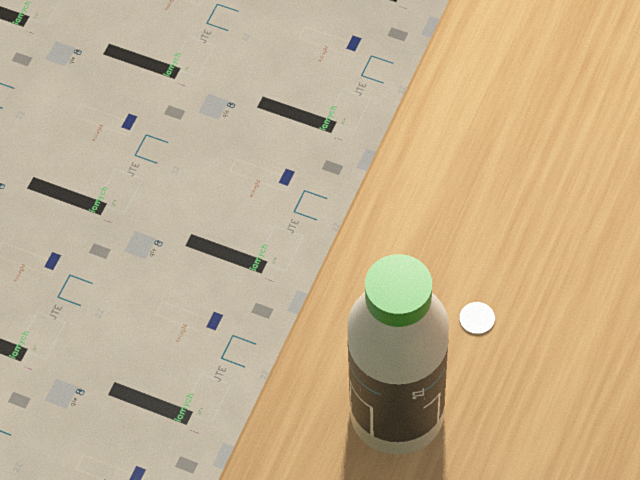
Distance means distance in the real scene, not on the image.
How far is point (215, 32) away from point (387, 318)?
1.11 meters

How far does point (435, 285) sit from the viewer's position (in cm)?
111.0

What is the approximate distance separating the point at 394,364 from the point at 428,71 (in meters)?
0.25

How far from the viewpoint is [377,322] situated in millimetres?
969

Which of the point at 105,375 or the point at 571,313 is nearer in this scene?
the point at 571,313

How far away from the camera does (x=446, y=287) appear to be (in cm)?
110.9

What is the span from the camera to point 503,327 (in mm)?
1097

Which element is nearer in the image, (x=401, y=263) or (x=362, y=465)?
(x=401, y=263)

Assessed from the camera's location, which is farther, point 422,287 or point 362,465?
point 362,465

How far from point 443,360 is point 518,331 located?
0.10m

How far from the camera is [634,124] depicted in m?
1.16

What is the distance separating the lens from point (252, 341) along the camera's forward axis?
6.151 feet

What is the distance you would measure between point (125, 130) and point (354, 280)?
903 mm

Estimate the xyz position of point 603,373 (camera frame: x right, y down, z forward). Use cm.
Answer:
(14.3, 6.7, 108.3)

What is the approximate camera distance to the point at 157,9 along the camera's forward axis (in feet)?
6.73

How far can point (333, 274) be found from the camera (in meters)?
1.11

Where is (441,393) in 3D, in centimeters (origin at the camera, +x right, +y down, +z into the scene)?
(5.8, 7.4, 103.2)
